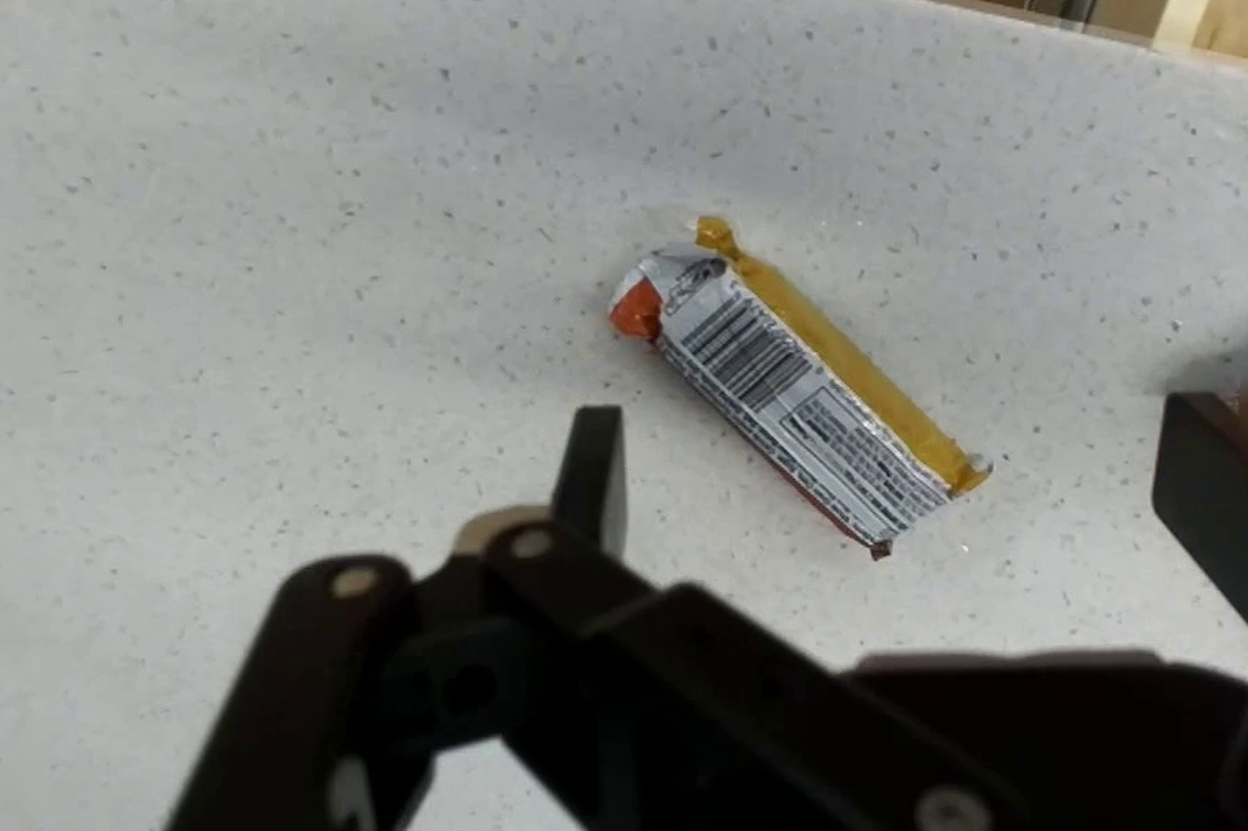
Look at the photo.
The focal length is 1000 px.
How wide do my fingers need to spread to hold the wrapped bar at pixel <793, 392>?
0.043 m, roughly.
How far from the camera would you say the wrapped bar at pixel <793, 392> is?
Maybe 0.290 m.
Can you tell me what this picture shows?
A dark robotic gripper is poised over a pale speckled surface where a snack bar in a silver, yellow and red wrapper lies with its barcode facing up.
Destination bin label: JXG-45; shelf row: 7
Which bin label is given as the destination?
JXG-45
The wrapped bar at pixel <793, 392>, length end to end?
Roughly 0.115 m.
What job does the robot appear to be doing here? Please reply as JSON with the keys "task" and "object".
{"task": "reaching to pick up an item", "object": "wrapped snack bar"}
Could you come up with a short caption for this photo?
Gripper above a wrapped snack bar
